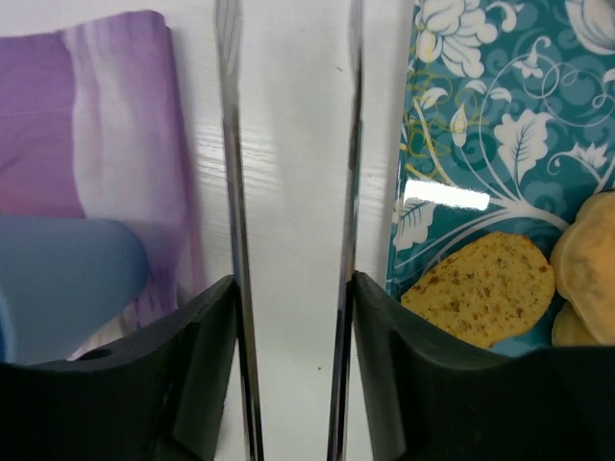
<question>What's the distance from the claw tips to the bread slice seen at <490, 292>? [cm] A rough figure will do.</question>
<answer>13 centimeters</answer>
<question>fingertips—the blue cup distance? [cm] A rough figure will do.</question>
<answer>10 centimeters</answer>
